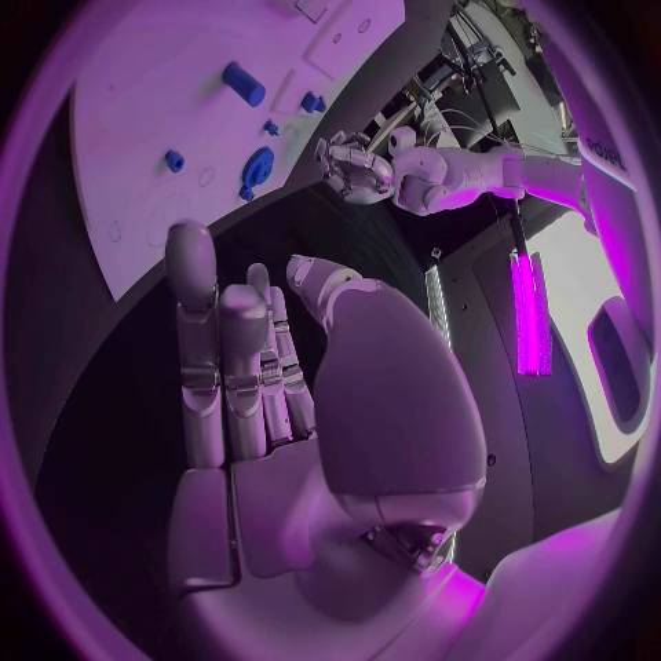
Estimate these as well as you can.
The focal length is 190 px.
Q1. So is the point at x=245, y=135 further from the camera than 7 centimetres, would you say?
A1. Yes.

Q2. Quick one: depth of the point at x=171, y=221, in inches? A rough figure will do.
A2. Roughly 6 inches from the viewpoint.

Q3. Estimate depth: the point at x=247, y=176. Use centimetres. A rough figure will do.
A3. Depth: 22 centimetres.

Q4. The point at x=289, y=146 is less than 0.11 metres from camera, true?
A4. No.

